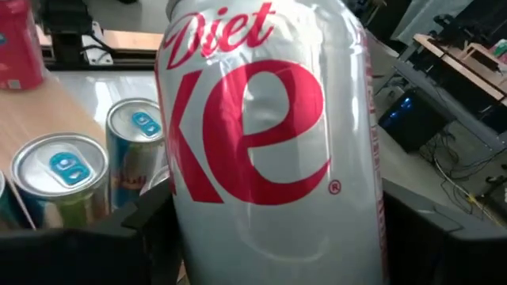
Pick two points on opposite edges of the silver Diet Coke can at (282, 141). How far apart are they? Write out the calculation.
Real size ~ 5.7 cm
Edge pixels: (168, 150), (375, 134)
Apparent size = sqrt((375 - 168)**2 + (150 - 134)**2) = 208 px
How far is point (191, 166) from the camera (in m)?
0.067
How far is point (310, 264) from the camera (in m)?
0.064
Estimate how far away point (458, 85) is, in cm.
238.3
